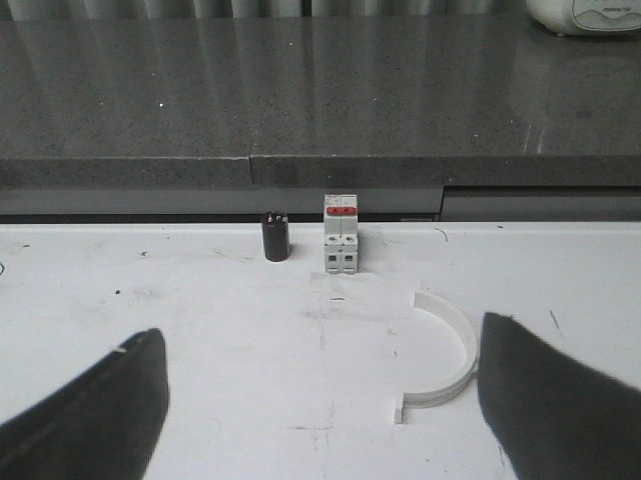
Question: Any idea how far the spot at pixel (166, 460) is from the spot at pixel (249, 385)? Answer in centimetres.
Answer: approximately 8.6 cm

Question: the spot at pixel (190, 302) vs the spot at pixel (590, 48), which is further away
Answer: the spot at pixel (590, 48)

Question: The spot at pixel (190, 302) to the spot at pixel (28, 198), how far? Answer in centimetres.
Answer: approximately 27.3 cm

